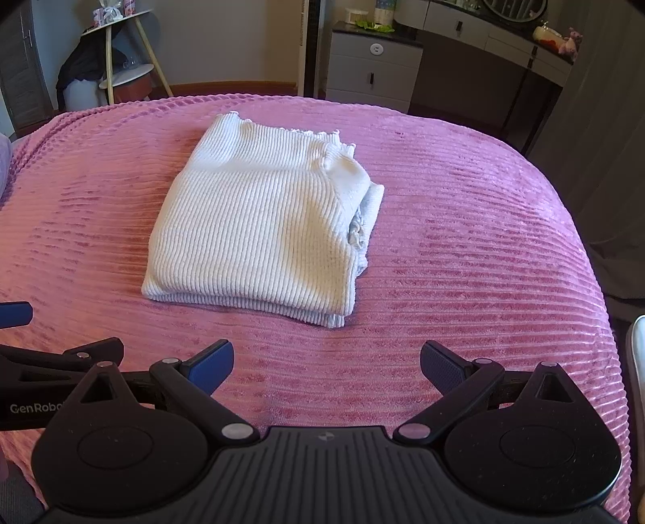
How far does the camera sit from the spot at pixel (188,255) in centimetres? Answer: ~22.5 centimeters
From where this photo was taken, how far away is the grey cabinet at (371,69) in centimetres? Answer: ~108.5 centimeters
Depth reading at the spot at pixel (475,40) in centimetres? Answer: ~87.3 centimeters
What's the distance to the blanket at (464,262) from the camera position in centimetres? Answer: ~29.8 centimeters
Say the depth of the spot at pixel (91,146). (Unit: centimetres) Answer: ~38.8 centimeters
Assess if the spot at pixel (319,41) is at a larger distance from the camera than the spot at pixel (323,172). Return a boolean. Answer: true
